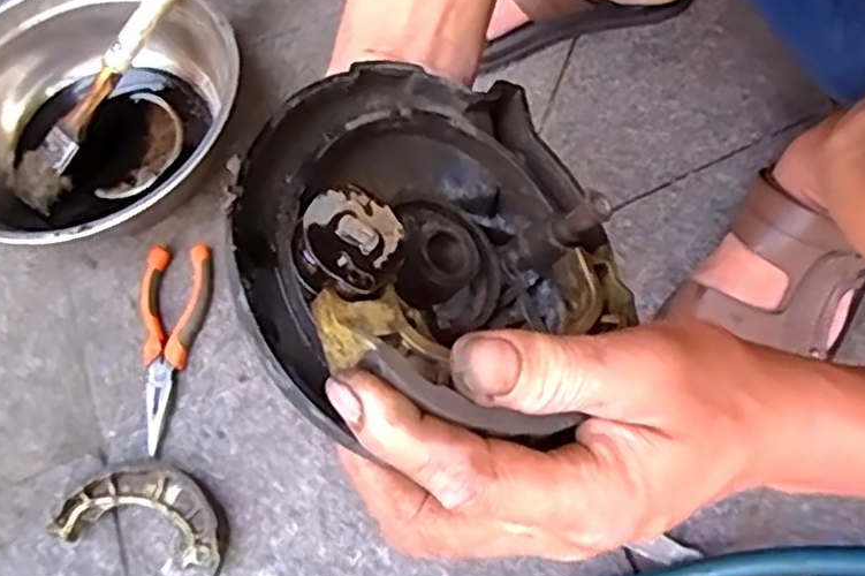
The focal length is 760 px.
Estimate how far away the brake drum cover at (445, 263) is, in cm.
26.6
